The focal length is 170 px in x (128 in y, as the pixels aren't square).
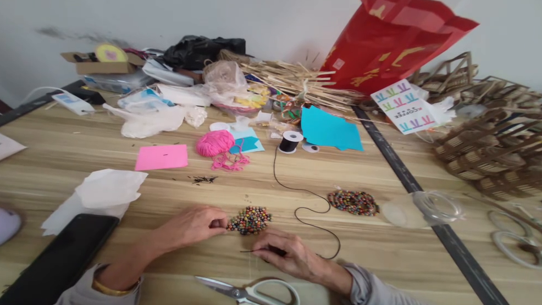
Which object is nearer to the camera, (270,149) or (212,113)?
(270,149)

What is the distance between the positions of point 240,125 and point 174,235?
45.7 centimetres

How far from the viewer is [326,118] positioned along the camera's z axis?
0.709 metres

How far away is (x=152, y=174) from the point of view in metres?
0.381

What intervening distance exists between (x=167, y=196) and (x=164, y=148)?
19.9cm

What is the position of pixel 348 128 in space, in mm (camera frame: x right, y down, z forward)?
(297, -118, 712)

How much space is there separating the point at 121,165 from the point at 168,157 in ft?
0.365

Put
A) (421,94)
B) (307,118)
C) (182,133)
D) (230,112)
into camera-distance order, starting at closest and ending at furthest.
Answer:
(182,133) → (230,112) → (307,118) → (421,94)

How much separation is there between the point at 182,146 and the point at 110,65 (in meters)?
0.464

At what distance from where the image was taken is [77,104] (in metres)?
0.493

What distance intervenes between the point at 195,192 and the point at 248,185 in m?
0.124

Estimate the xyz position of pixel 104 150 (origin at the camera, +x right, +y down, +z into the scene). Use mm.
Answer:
(-442, -9, 414)

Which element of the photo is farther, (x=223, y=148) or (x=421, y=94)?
(x=421, y=94)

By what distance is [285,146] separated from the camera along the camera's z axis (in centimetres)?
52.0

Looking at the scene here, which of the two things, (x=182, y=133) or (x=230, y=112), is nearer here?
(x=182, y=133)

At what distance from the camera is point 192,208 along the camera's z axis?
26.9cm

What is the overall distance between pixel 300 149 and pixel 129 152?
19.28 inches

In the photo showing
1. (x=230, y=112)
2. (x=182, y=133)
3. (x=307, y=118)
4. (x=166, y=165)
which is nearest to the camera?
(x=166, y=165)

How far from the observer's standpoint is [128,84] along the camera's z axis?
57.8cm

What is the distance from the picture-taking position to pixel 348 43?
26.01 inches

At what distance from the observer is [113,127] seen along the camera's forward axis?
18.92 inches

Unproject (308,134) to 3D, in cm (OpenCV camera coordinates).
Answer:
(12.6, -8.2, 61.8)

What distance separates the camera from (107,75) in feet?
1.943
